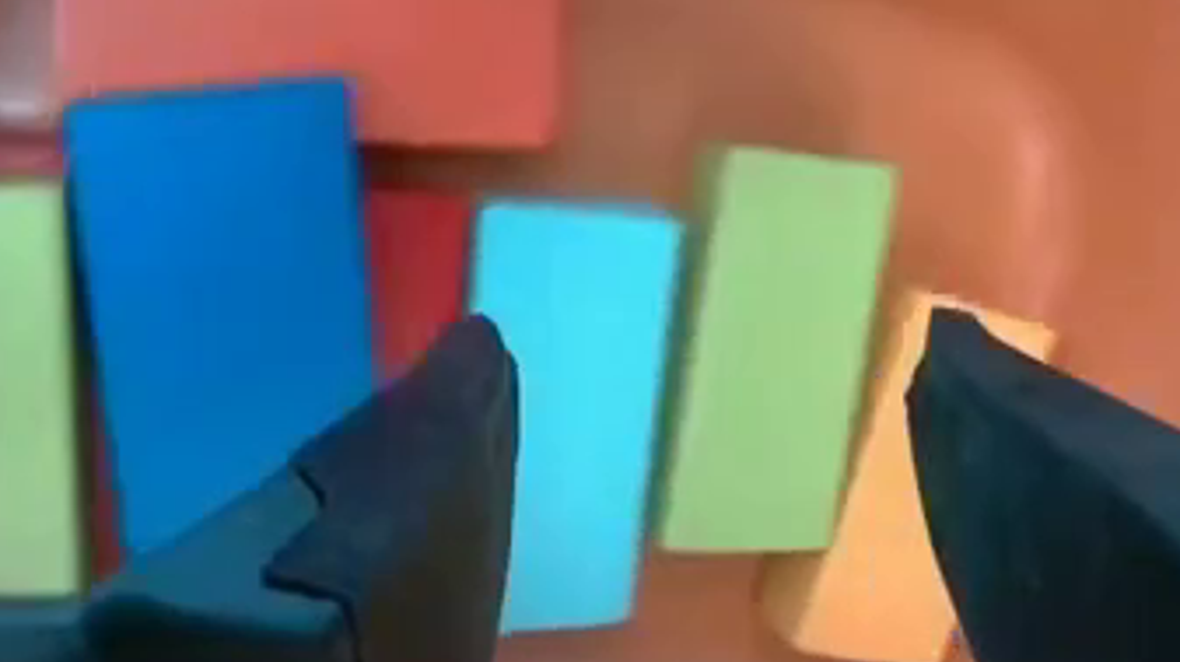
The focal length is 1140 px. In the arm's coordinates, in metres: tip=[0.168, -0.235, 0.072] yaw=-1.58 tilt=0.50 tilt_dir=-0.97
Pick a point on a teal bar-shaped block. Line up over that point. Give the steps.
Teal bar-shaped block: pixel (575, 260)
Where the gripper would land: (562, 310)
Gap right in the picture ≈ 0.001 m
Gap up in the picture ≈ 0.006 m
Picture right, in the arm's axes = (cos(yaw), sin(yaw)) = (cos(-1.58), sin(-1.58)) = (-0.009, -1.000)
Picture up, in the arm's axes = (-sin(yaw), cos(yaw)) = (1.000, -0.009)
Move = gap right × picture right + gap up × picture up = 0.001 × (-0.009, -1.000) + 0.006 × (1.000, -0.009) = (0.006, -0.001) m
Goal = tip + move = (0.168, -0.235) + (0.006, -0.001) = (0.174, -0.236) m
Distance to move = √(0.006² + (-0.001)²) = 0.006 m
Lined up before the move (within 0.02 m)? 0.006 < 0.02, so yes
